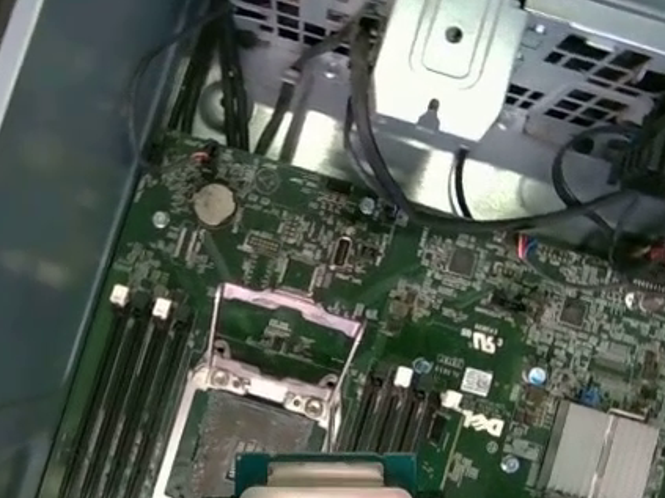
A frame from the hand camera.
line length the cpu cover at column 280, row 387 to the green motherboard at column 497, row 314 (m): 0.110
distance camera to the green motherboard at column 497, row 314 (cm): 30.5
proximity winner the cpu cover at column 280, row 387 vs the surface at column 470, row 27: surface at column 470, row 27
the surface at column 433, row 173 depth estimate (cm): 32.6
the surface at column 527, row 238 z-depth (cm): 29.3
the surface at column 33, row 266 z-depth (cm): 21.0
